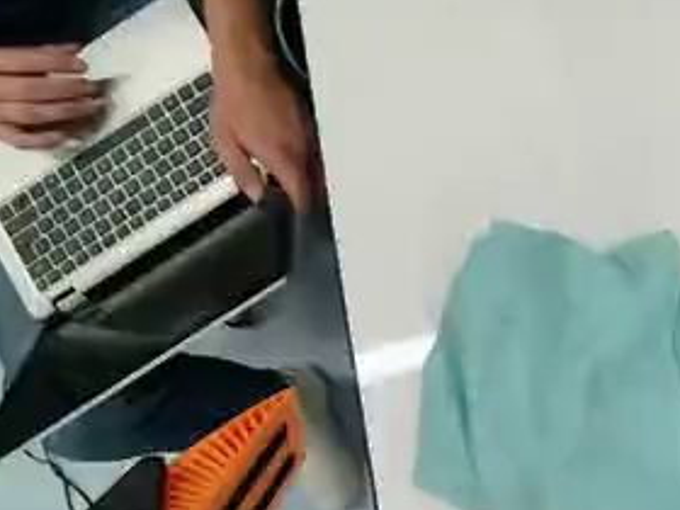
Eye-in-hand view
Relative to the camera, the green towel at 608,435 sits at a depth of 24.4 cm.
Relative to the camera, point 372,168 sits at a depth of 40.2 cm.
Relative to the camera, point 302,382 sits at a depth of 122.6 cm.
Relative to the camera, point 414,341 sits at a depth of 35.3 cm.
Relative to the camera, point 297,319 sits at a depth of 130.1 cm.
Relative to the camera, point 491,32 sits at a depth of 39.3 cm.
